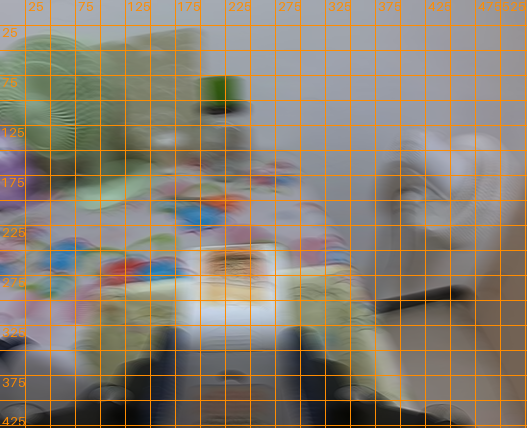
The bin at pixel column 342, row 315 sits 219 mm from the camera.
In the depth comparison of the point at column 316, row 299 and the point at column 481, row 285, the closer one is the point at column 316, row 299.
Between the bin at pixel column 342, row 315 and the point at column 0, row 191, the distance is 681 mm.
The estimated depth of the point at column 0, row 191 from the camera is 478 mm.
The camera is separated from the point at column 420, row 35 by 570 mm.
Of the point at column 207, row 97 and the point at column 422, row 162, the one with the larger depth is the point at column 422, row 162.
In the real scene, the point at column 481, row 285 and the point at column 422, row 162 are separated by 844 mm, point to point.
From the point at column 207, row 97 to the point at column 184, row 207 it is 189 mm.
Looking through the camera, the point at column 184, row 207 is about 488 mm away.
